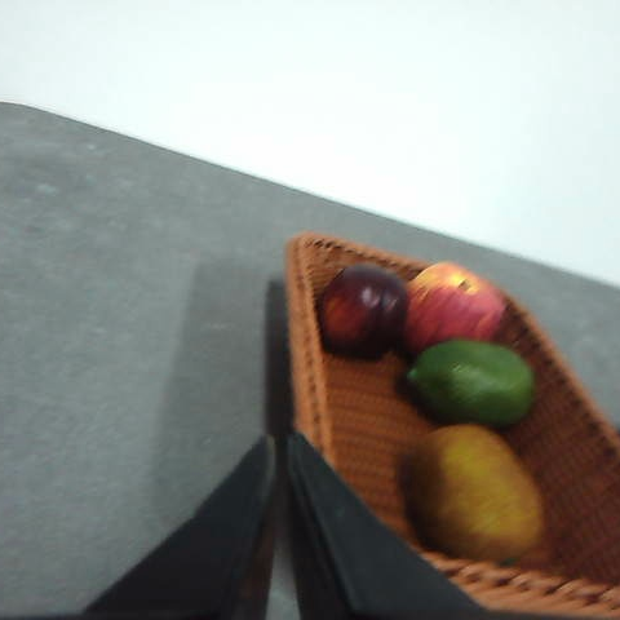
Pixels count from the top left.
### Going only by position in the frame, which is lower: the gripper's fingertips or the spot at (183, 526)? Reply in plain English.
In the frame, the spot at (183, 526) appears lower than the gripper's fingertips.

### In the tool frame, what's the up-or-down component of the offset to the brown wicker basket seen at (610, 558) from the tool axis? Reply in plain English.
146mm down.

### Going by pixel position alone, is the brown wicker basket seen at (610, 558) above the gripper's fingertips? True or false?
False.

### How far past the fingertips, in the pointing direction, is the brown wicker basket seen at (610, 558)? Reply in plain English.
About 126mm, forward only.

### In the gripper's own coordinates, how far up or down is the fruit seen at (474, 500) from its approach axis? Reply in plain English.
Shift 107mm down.

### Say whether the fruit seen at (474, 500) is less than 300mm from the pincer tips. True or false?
True.

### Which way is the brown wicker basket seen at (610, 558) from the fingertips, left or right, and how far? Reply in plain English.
About 161mm to the right.

